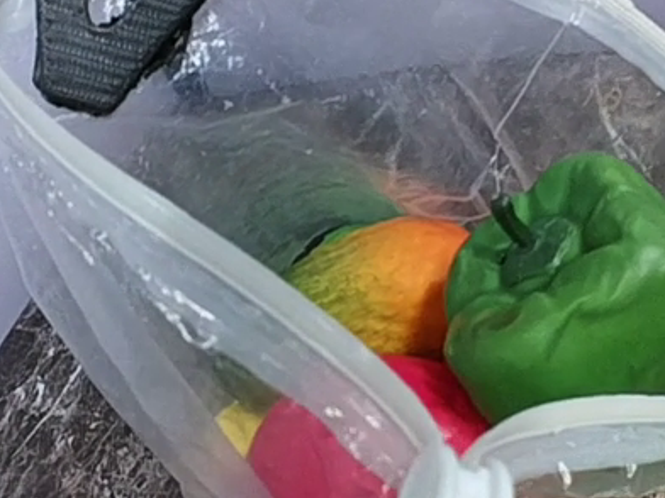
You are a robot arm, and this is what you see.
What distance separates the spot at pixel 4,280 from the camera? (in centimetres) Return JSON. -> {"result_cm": 50.5}
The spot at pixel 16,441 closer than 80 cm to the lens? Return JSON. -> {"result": true}
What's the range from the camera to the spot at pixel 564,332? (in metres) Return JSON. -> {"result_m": 0.119}
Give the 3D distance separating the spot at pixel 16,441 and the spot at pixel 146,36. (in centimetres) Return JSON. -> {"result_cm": 39.1}
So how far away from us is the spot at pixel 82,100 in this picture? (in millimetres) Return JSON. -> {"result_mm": 98}
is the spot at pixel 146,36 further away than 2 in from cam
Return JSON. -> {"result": true}
